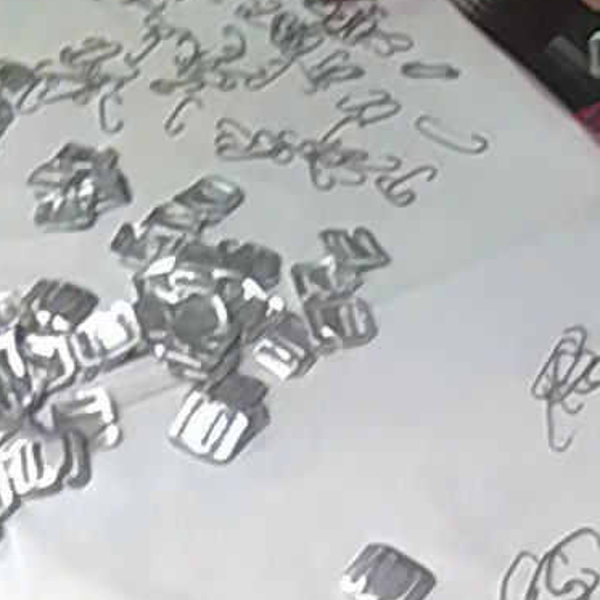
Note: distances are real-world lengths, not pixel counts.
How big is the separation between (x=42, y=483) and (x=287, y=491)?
0.386ft

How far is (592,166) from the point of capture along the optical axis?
25.88 inches

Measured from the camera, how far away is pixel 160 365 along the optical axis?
1.894 ft

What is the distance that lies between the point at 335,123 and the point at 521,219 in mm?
152

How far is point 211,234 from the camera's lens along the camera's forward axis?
65.6 centimetres

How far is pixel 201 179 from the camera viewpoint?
27.09 inches

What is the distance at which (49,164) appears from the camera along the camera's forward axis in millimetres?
702

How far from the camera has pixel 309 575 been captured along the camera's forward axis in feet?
1.62

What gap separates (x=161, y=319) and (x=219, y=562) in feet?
0.48

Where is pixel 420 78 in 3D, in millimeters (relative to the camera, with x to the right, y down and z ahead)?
(81, -147, 737)

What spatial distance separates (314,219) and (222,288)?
7.7 cm

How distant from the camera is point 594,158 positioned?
665mm

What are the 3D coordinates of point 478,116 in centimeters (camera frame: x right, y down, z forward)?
(11.5, -11.7, 70.5)

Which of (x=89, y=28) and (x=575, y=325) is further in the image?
(x=89, y=28)

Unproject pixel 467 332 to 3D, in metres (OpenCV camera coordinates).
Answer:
(0.089, 0.017, 0.582)

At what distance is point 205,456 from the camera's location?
54.2 cm

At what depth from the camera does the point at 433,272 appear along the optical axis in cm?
61.4

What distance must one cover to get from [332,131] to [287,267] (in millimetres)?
127

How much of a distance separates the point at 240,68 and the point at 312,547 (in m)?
0.38
